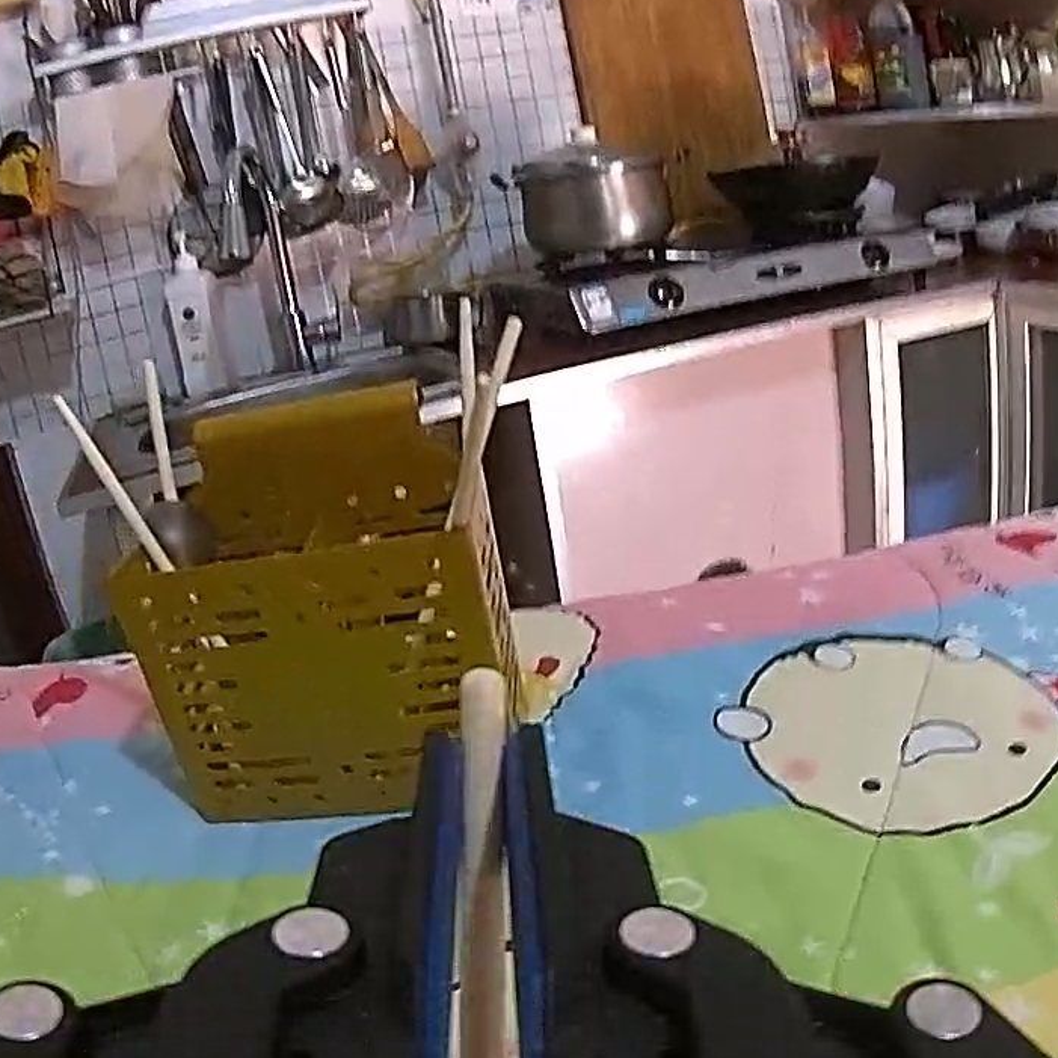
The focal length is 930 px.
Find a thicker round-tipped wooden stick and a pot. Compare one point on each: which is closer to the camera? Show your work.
Thicker round-tipped wooden stick: pixel (485, 1054), depth ≈ 10.7 cm
Pot: pixel (586, 196), depth ≈ 137.0 cm
Depths: 10.7 < 137.0
Closer: thicker round-tipped wooden stick
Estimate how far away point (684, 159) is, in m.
1.701
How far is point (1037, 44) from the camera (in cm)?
153.4
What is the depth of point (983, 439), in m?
1.521
